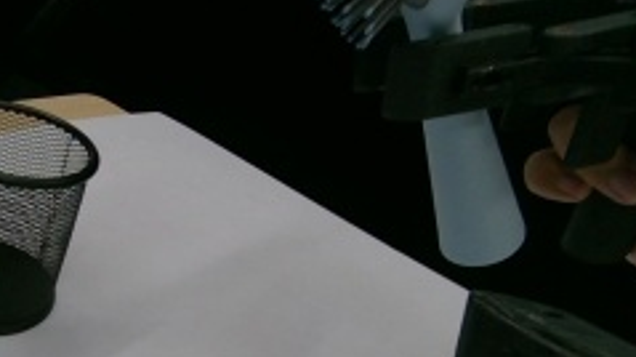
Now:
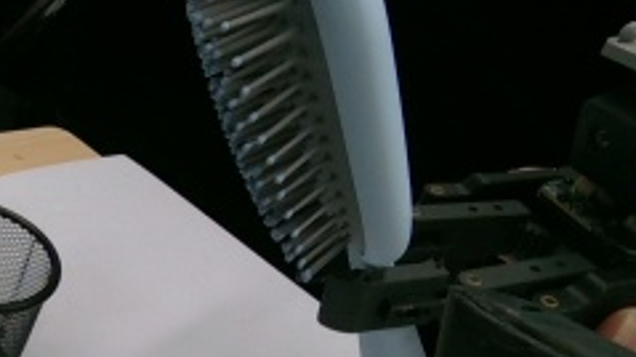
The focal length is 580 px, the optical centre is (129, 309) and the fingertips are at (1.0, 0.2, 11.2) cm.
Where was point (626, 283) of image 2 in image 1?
out of view
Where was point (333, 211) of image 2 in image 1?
out of view
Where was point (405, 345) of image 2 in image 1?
[483, 148]
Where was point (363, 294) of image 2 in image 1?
[433, 59]
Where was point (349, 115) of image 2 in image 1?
out of view
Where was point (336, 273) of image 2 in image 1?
[396, 43]
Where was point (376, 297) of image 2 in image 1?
[449, 62]
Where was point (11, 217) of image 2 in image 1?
[47, 118]
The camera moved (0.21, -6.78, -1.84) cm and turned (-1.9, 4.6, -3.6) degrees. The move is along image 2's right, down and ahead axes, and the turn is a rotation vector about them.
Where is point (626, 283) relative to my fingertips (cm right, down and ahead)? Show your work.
Match in image 1: out of view, so can't triangulate
Estimated depth ≈ 18.3 cm
Right of the camera ≈ 15.9 cm
Down from the camera ≈ -0.8 cm
From the fingertips = (right, down, depth) − fingertips = (15.9, -0.8, 18.3) − (1.0, 0.2, 11.2) = (14.9, -1.0, 7.1) cm
Would the fingertips close on that exact spot? no
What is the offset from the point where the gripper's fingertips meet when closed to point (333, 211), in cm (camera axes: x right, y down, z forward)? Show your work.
Match in image 1: out of view, so can't triangulate
Estimated depth ≈ 16.4 cm
Right of the camera = (x − centre x) × depth / focal length = (333 − 129) × 16.4 / 580 = 5.8 cm
Down from the camera = (y − centre y) × depth / focal length = (211 − 309) × 16.4 / 580 = -2.8 cm
From the fingertips = (right, down, depth) − fingertips = (5.8, -2.8, 16.4) − (1.0, 0.2, 11.2) = (4.8, -3.0, 5.2) cm
Would the fingertips close on that exact spot? no
